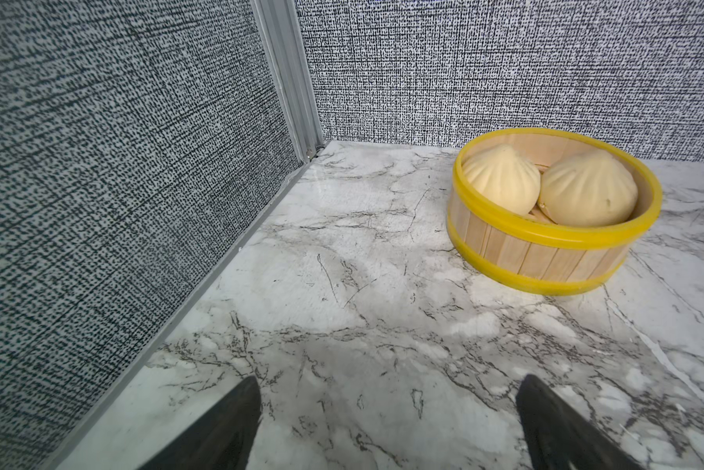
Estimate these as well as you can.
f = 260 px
Can you confirm the yellow steamer basket @ column 546, row 258 lies to the right of the end effector? (yes/no) Answer: Yes
how much further forward from the gripper tips to the yellow steamer basket @ column 546, row 258 Answer: 10.8 centimetres
